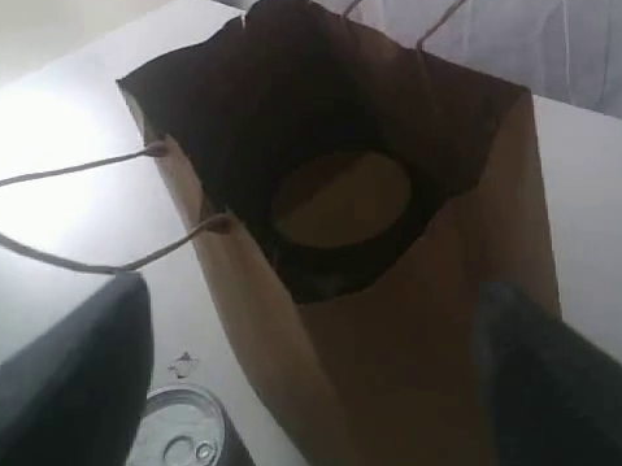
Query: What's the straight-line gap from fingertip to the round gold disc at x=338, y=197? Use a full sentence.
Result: The separation between the fingertips and the round gold disc at x=338, y=197 measures 293 millimetres.
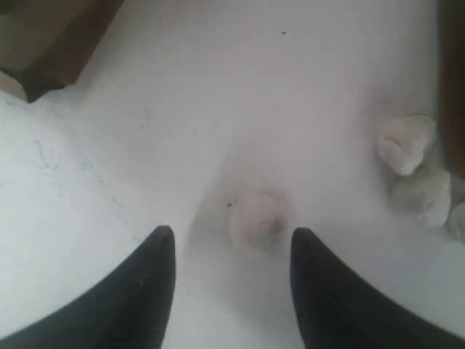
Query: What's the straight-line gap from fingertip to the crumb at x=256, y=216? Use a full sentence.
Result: The separation between the fingertips and the crumb at x=256, y=216 measures 19 millimetres.
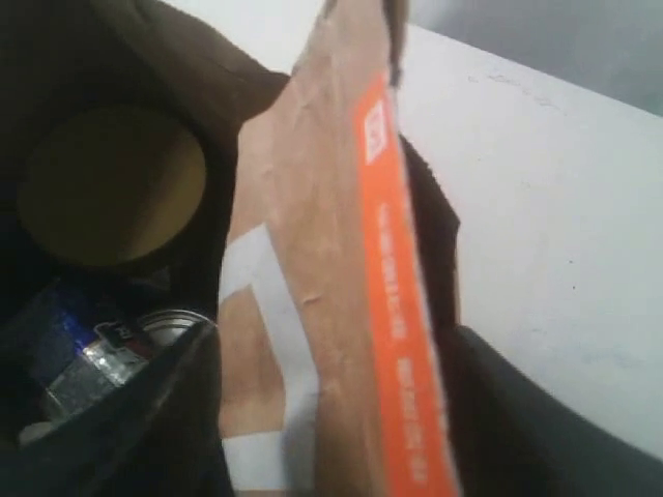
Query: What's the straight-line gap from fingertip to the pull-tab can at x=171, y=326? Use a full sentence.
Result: The separation between the fingertips and the pull-tab can at x=171, y=326 measures 175 millimetres.
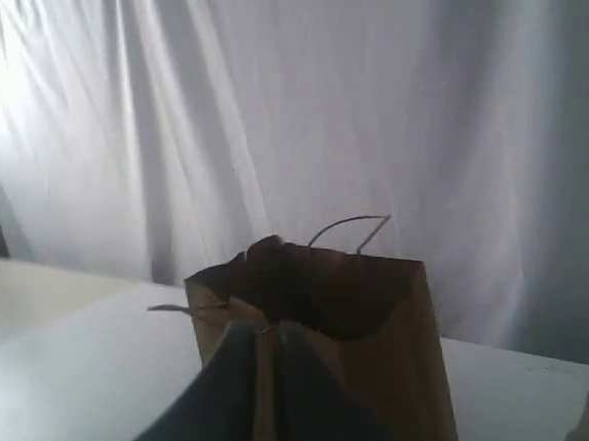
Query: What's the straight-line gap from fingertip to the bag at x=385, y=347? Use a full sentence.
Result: The separation between the fingertips and the bag at x=385, y=347 measures 258 millimetres.
